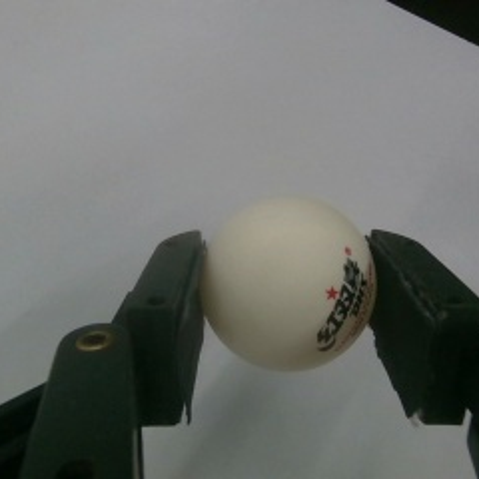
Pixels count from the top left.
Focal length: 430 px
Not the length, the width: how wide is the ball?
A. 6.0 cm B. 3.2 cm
B. 3.2 cm
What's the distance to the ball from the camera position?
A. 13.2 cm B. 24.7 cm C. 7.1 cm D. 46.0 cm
C. 7.1 cm
